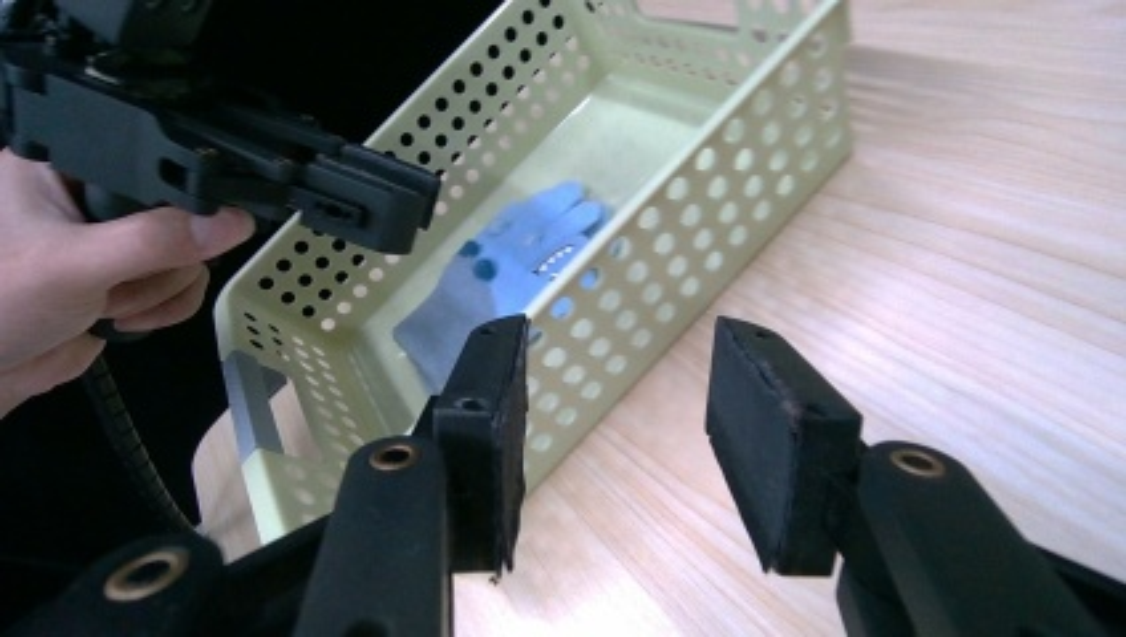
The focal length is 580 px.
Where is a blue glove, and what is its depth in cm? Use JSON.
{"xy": [505, 264], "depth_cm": 30.7}
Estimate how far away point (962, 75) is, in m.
0.25
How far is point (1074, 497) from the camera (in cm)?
16.3
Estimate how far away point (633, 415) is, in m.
0.25
